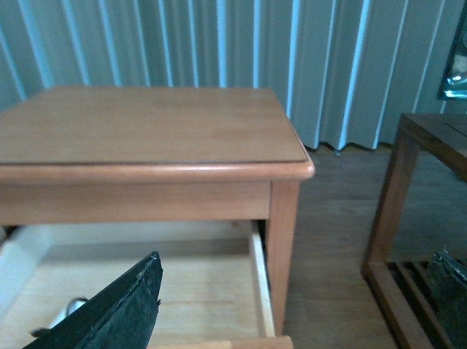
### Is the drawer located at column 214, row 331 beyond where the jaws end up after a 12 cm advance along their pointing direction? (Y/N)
Y.

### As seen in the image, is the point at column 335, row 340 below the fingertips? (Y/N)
Y.

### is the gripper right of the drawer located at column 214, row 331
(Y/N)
Y.

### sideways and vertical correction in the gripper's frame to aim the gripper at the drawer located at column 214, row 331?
Left: 6.7 cm; down: 29.0 cm.

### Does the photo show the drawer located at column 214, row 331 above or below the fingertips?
Below.

